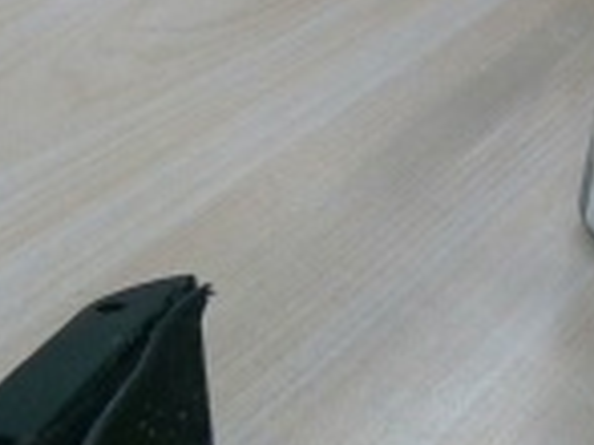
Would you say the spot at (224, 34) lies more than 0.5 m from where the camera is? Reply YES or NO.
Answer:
NO
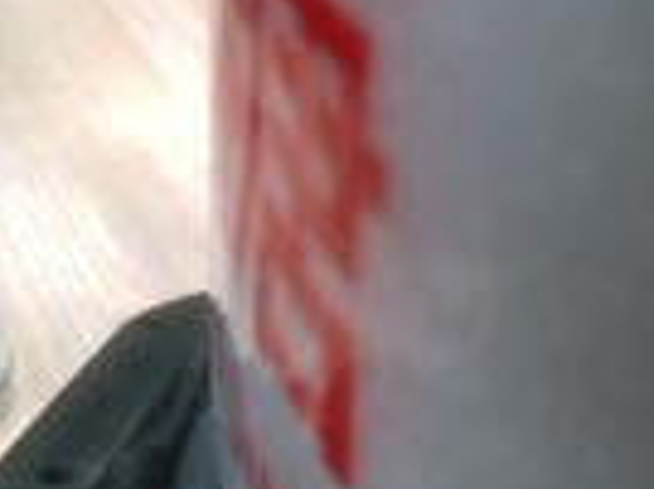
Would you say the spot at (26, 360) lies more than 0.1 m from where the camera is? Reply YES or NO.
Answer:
YES
